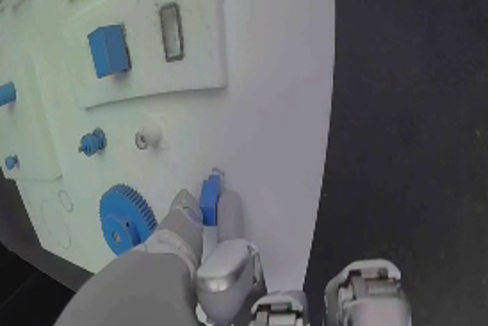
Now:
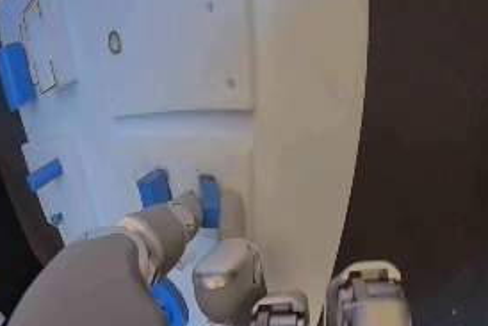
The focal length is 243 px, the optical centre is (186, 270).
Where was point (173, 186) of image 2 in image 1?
[131, 41]
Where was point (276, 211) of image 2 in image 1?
[255, 27]
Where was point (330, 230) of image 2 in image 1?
[323, 34]
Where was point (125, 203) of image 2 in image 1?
[80, 98]
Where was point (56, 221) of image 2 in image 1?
[10, 166]
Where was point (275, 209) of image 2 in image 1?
[253, 26]
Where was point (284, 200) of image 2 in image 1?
[262, 11]
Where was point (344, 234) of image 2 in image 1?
[341, 38]
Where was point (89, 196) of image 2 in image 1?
[44, 118]
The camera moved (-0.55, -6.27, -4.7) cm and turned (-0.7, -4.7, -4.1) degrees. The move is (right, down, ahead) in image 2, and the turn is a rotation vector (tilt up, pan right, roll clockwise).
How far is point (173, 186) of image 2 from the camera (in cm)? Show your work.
Match in image 1: (131, 41)
Lens distortion: too large to triangulate
Estimated depth ≈ 16.1 cm
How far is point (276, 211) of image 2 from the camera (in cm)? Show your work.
Match in image 1: (255, 27)
Lens distortion: too large to triangulate
Estimated depth ≈ 13.3 cm
